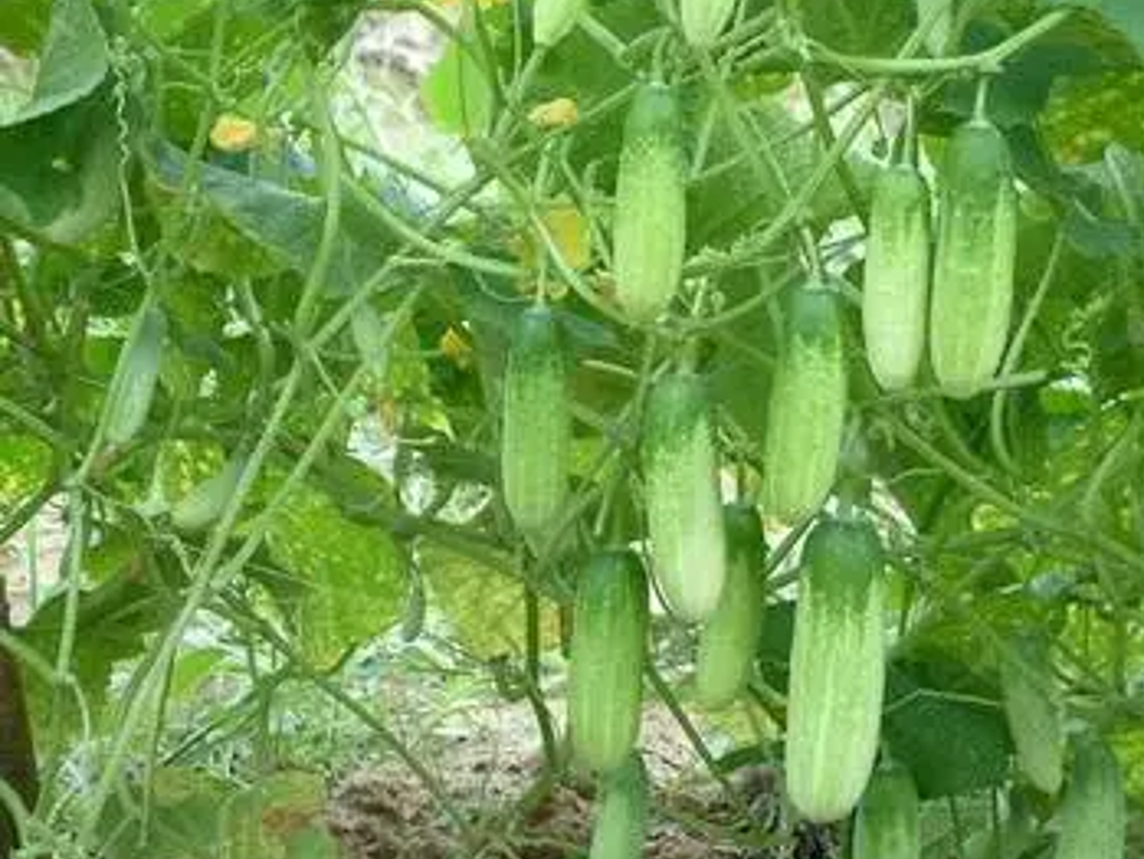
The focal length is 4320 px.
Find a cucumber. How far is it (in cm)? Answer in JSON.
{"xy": [837, 670], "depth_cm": 191.3}
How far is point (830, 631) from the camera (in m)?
1.926
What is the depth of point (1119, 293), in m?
2.374
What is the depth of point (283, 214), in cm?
224.4
